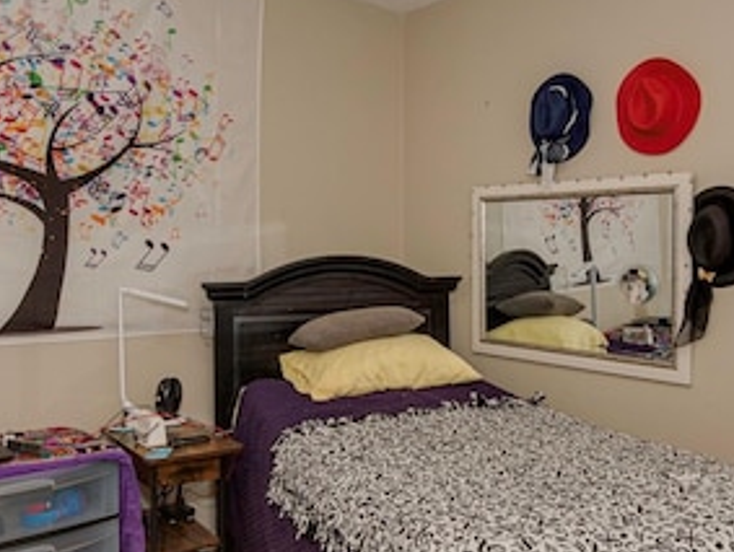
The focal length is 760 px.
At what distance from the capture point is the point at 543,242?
3.24m

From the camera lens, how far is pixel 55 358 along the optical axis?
2998 mm

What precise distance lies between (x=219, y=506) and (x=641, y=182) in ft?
6.83

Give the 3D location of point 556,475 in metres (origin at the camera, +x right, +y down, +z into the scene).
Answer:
(0.53, 0.55, 2.06)

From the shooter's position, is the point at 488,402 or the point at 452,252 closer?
the point at 488,402

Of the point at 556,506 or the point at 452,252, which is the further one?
the point at 452,252

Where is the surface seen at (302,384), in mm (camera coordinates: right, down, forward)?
(-251, 439, 3100)

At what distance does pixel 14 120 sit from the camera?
285cm

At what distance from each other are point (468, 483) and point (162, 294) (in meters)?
1.72

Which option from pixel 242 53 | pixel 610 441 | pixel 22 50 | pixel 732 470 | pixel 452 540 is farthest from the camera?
pixel 242 53

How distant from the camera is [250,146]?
3.45m

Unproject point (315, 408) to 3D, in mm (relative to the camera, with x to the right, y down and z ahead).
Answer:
(-182, 488, 2836)

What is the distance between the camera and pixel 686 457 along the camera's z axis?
2190mm

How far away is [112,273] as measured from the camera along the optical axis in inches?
122

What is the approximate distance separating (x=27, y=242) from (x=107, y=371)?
0.59 m

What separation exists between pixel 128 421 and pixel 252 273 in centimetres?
90

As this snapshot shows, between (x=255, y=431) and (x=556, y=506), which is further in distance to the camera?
(x=255, y=431)

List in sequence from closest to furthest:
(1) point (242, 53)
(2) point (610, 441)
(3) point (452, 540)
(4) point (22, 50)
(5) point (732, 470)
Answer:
1. (3) point (452, 540)
2. (5) point (732, 470)
3. (2) point (610, 441)
4. (4) point (22, 50)
5. (1) point (242, 53)

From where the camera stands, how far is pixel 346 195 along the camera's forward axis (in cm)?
381

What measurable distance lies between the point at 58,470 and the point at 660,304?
216 cm

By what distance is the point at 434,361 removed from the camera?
319 centimetres

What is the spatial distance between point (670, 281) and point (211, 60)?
82.9 inches

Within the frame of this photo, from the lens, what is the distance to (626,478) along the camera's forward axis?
200cm
